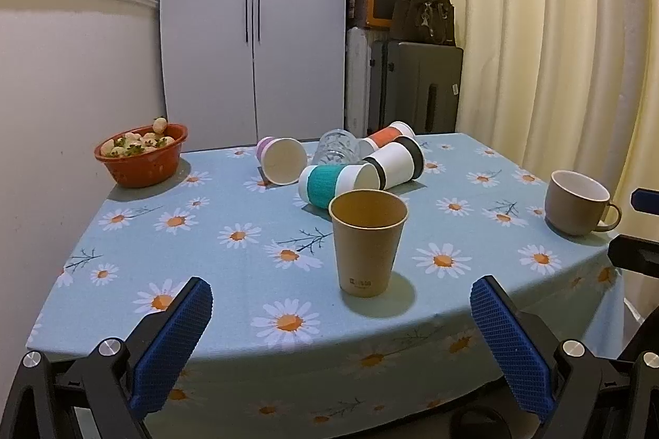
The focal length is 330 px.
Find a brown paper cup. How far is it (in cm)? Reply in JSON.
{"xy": [363, 247], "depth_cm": 26.8}
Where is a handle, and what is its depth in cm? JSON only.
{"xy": [603, 226], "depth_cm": 37.7}
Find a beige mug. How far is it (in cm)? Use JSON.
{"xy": [576, 200], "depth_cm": 35.3}
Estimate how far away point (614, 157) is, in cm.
69.4
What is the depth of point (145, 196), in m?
0.464
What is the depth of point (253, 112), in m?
1.704
